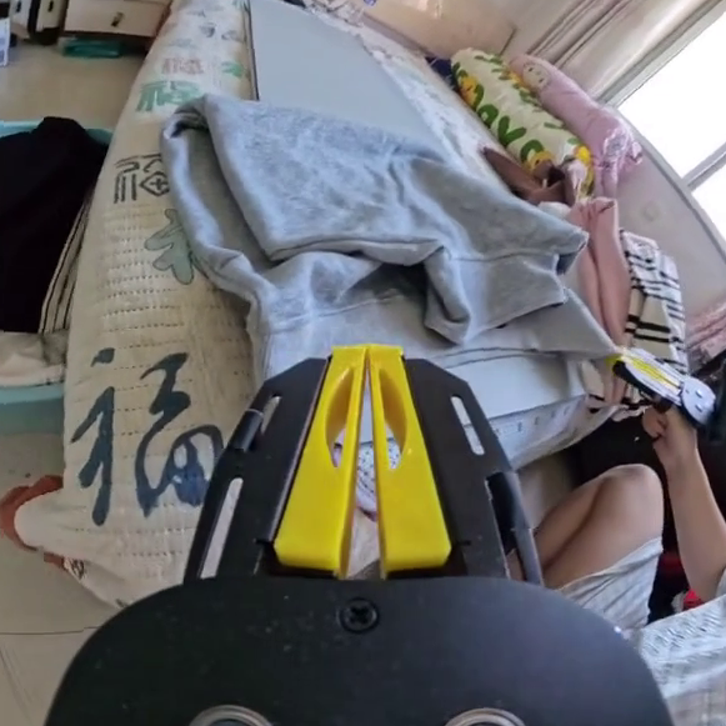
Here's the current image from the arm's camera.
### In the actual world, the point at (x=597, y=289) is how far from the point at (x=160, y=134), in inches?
29.1

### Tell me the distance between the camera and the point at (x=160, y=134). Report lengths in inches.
11.1

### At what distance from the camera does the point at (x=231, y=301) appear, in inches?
9.8

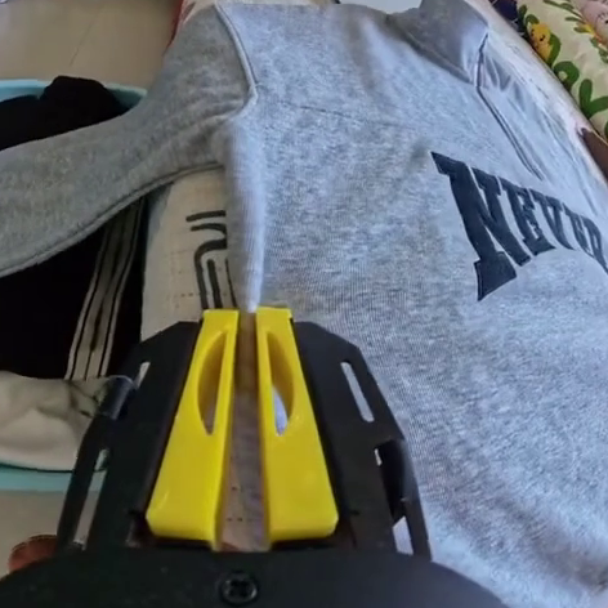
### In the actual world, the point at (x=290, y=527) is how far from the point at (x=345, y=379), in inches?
1.7

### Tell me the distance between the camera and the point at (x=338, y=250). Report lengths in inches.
8.3

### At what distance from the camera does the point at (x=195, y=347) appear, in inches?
4.0

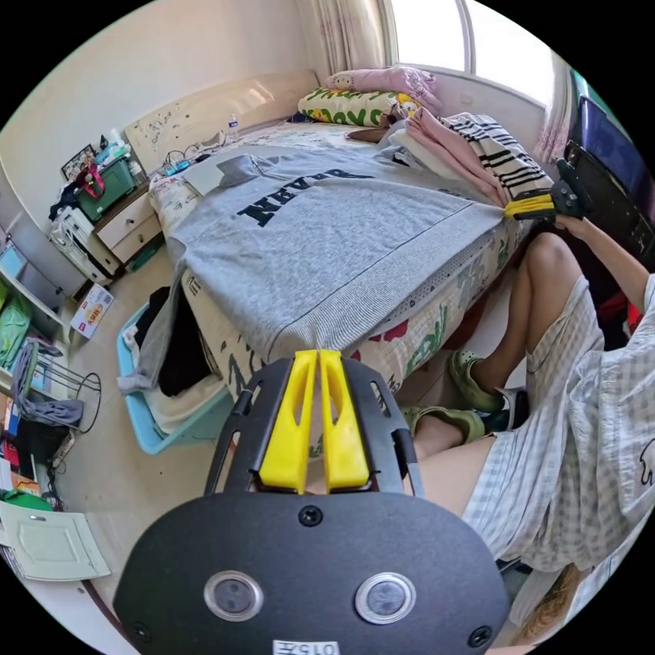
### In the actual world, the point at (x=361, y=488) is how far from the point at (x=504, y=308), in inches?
42.7

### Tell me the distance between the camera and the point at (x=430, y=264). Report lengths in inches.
12.0

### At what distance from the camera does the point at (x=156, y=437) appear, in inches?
18.4

